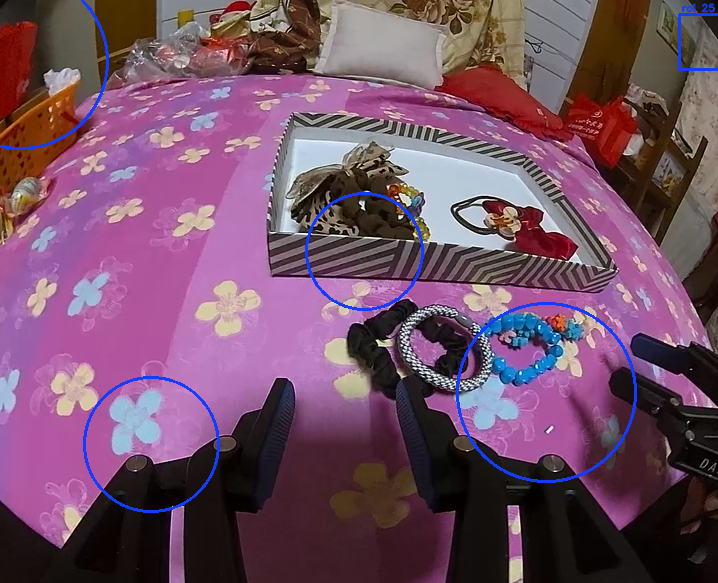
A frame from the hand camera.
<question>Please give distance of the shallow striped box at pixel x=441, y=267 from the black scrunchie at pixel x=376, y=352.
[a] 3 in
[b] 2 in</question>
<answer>a</answer>
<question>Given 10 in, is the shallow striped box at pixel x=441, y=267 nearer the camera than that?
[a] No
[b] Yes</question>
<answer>b</answer>
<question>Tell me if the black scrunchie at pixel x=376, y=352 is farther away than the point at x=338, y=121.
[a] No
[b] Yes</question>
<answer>a</answer>
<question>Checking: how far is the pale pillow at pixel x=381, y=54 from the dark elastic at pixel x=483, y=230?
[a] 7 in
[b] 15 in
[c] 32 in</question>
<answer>c</answer>
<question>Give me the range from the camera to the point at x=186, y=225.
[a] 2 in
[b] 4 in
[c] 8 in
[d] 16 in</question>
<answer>c</answer>
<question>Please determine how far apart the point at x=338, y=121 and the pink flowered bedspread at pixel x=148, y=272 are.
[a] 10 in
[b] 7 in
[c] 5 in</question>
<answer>a</answer>
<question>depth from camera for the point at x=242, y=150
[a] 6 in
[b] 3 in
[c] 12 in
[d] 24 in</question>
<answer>c</answer>
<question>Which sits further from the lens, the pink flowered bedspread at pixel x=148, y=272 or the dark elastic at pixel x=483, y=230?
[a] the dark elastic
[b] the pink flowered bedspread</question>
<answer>a</answer>
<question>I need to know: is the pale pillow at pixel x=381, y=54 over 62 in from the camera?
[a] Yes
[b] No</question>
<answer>b</answer>
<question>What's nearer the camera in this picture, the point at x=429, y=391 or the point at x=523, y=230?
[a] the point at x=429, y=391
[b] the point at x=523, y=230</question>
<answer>a</answer>
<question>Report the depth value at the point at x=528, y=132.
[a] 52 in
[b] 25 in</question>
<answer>b</answer>
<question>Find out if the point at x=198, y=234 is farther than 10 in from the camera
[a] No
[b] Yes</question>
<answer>a</answer>
